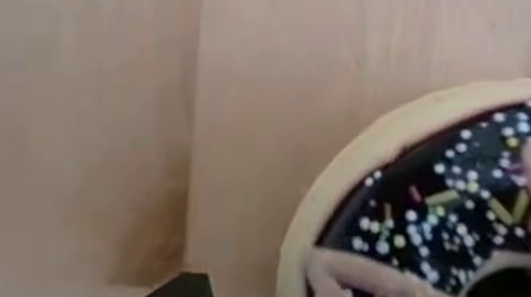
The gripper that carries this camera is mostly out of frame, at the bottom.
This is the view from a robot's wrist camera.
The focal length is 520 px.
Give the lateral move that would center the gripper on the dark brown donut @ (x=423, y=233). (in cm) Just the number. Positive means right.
1.1
